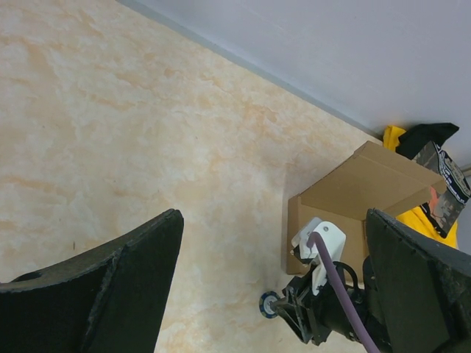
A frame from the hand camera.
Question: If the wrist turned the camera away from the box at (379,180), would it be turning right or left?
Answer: left

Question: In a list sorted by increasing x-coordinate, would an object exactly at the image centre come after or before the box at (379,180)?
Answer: before

